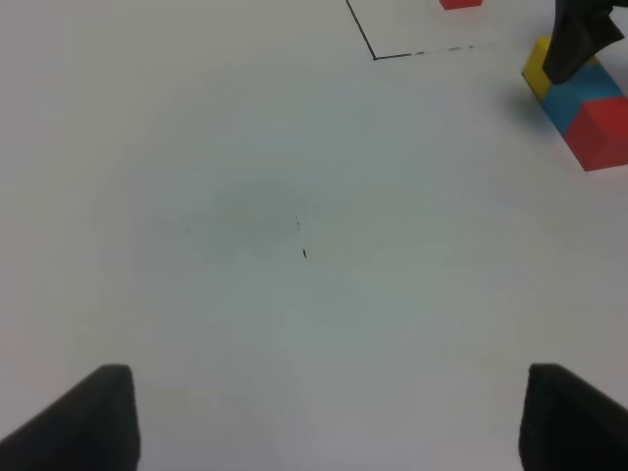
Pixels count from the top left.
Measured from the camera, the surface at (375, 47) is 54 centimetres away.
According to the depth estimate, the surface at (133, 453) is 12 centimetres from the camera.
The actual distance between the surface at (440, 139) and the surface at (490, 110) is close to 6 centimetres.
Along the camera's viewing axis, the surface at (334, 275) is 40 centimetres out.
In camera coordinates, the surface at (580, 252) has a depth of 42 centimetres.
